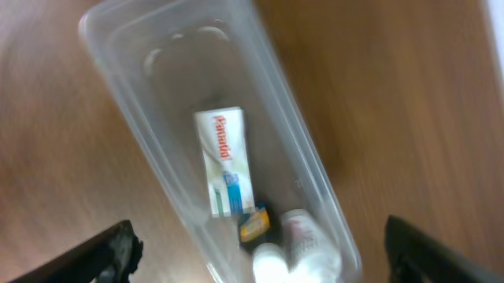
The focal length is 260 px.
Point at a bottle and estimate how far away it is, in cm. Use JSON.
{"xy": [313, 255], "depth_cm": 23.5}
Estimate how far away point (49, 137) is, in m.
0.29
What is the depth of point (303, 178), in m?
0.33
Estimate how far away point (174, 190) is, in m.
0.31
